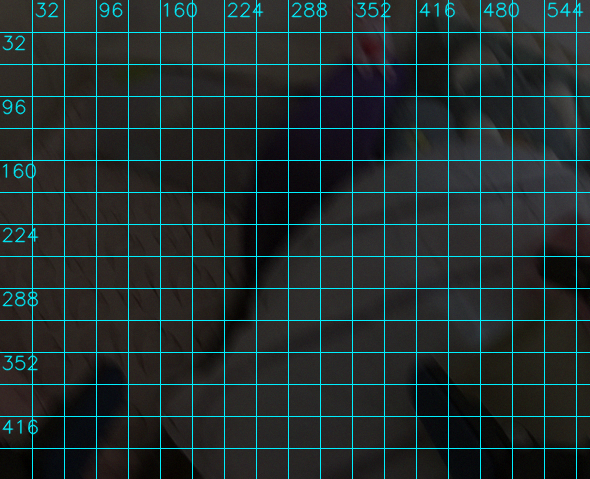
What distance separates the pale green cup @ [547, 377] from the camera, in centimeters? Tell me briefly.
I'd say 8.6 cm.
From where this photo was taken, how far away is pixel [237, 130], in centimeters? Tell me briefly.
That's 74.6 cm.
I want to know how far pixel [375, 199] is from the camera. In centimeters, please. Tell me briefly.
Roughly 23.0 cm.
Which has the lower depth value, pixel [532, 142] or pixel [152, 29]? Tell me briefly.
Pixel [532, 142].
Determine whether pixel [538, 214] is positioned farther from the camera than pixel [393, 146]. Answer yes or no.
No
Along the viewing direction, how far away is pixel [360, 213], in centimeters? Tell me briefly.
It's about 22.1 cm away.
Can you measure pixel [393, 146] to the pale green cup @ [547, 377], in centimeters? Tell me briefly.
They're about 66.5 cm apart.
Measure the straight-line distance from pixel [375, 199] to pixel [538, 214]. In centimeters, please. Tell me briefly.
Somewhere around 15.6 cm.
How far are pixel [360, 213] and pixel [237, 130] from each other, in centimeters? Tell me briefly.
Roughly 59.7 cm in a straight line.
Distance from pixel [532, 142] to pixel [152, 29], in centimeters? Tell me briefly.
Close to 139.2 cm.
